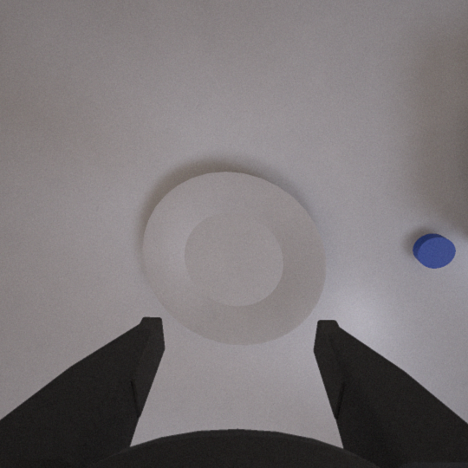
Alignment to the spot at x=431, y=91, two components please: lateral and vertical.
A) right by 145 mm, up by 111 mm
B) right by 145 mm, down by 111 mm
C) left by 145 mm, down by 111 mm
D) left by 145 mm, up by 111 mm
A) right by 145 mm, up by 111 mm
How far must you still advance to be level with the cap at pixel x=433, y=250?
A) 114 mm
B) 76 mm
A) 114 mm
gripper to the cap at pixel x=433, y=250: go left or go right?
A) right
B) left
A) right
Along the approach axis only, how far from the fingertips to the plate at pixel x=234, y=258?
A) 574 mm
B) 295 mm
C) 1117 mm
D) 152 mm
D) 152 mm
Measure the gap from the fingertips to the spot at x=195, y=221.
A) 166 mm
B) 111 mm
A) 166 mm
